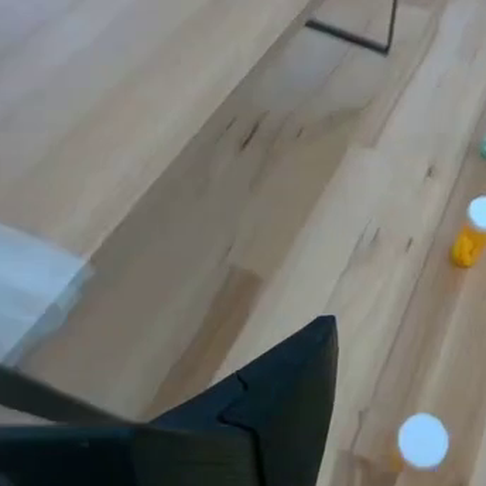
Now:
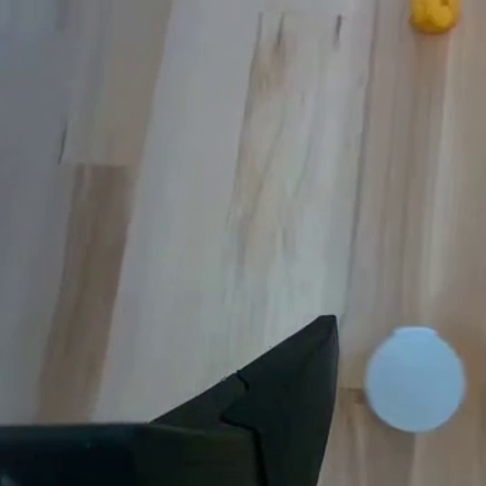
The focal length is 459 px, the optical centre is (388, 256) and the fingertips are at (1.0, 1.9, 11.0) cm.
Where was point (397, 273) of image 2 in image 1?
[406, 395]
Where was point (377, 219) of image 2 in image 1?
[402, 360]
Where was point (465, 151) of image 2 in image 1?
[461, 337]
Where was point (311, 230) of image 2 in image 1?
[361, 355]
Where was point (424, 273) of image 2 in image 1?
[421, 399]
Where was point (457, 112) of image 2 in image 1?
[462, 313]
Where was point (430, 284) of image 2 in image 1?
[423, 407]
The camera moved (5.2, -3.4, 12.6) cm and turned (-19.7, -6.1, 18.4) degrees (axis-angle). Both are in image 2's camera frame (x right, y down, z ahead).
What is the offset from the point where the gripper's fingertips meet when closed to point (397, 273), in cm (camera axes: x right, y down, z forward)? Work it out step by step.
Same point in image 1: (406, 395)
Lens distortion: small
Without the rotation = (406, 395) rotated by (19.7, 6.1, -18.4) degrees = (470, 216)
Shift in x = 470 − 397 = 73 px
Pixels from centre = 470 − 388 = 82 px
Depth = (focal length × move right − pixels from centre × move ahead) / shift = (459 × 5.2 − 82 × 12.6) / 73 = (2386.8 − 1033.2) / 73 = 1353.6 / 73 = 18.5 cm
Right of the camera = (x − centre x) × depth / focal length = (397 − 388) × 18.5 / 459 = 0.4 cm
Down from the camera = (y − centre y) × depth / focal length = (273 − 256) × 18.5 / 459 = 0.7 cm
From the fingertips = (right, down, depth) − fingertips = (0.4, 0.7, 18.5) − (1.0, 1.9, 11.0) = (-0.6, -1.2, 7.5) cm
Would closing now pinch that exact spot? no
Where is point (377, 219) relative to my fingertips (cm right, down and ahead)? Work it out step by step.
Same point in image 1: (402, 360)
Lens distortion: small
Without the rotation = (402, 360) rotated by (19.7, 6.1, -18.4) degrees = (457, 185)
Shift in x = 457 − 377 = 80 px
Pixels from centre = 457 − 388 = 69 px
Depth = (focal length × move right − pixels from centre × move ahead) / shift = (459 × 5.2 − 69 × 12.6) / 80 = (2386.8 − 869.4) / 80 = 1517.4 / 80 = 19.0 cm
Right of the camera = (x − centre x) × depth / focal length = (377 − 388) × 19.0 / 459 = -0.5 cm
Down from the camera = (y − centre y) × depth / focal length = (219 − 256) × 19.0 / 459 = -1.5 cm
From the fingertips = (right, down, depth) − fingertips = (-0.5, -1.5, 19.0) − (1.0, 1.9, 11.0) = (-1.5, -3.4, 8.0) cm
Would closing now pinch that exact spot? no
